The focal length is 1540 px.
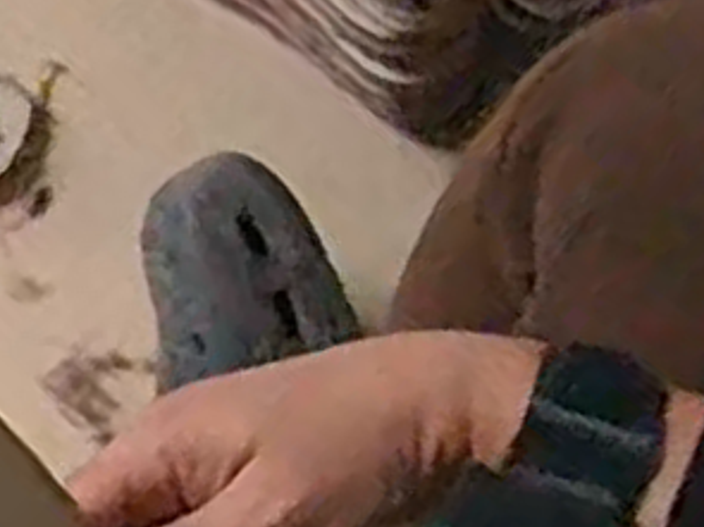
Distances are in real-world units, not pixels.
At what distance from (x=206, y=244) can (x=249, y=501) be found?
0.774 ft

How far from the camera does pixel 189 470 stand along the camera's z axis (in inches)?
16.50

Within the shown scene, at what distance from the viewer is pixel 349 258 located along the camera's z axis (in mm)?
756

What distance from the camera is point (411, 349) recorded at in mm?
435

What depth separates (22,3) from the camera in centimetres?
79.2

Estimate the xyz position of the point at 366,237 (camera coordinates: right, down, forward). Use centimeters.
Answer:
(0.7, -1.3, 75.7)

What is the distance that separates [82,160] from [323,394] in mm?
369

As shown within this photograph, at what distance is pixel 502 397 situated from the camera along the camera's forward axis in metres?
0.424

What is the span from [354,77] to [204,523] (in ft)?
1.301

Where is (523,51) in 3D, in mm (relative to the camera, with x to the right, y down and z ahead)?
(72, -90, 648)

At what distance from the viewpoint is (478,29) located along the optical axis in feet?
2.133

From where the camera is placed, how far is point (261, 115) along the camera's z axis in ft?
2.531

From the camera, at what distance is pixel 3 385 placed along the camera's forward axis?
724mm

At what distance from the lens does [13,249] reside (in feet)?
2.435

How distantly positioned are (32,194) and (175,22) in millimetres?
118

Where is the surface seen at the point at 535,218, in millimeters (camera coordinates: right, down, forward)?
(61, -15, 513)
